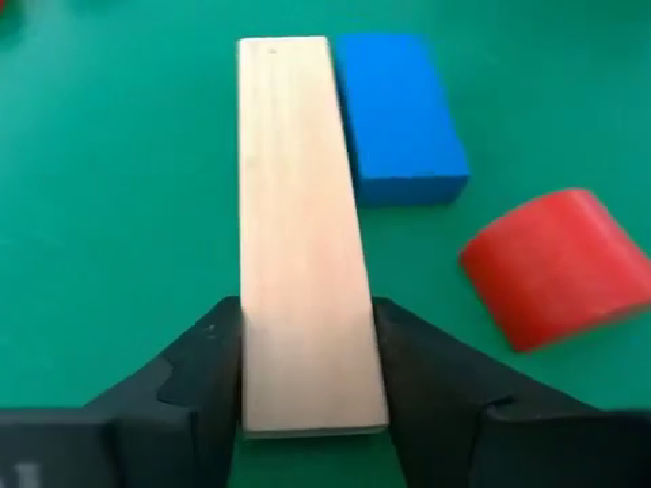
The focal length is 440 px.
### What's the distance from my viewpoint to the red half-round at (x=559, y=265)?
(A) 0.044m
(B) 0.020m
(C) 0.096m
C

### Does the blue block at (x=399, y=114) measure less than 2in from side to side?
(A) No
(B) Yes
B

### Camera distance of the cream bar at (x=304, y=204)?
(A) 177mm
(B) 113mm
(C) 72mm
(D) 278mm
B

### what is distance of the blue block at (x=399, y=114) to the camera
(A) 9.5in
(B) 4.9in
B

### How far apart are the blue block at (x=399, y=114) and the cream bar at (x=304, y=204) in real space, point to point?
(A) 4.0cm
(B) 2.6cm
A

